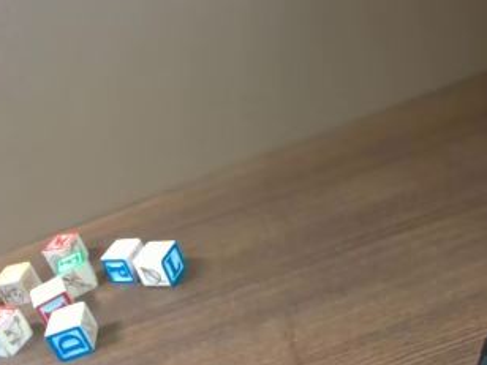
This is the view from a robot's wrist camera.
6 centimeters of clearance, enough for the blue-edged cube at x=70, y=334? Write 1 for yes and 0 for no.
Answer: 1
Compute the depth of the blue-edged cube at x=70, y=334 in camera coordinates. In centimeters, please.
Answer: Approximately 40.2 centimeters.
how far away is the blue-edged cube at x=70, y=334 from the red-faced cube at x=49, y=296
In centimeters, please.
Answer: Around 6.1 centimeters, point to point.
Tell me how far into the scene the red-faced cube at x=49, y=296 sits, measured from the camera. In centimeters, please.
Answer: Depth: 45.0 centimeters.
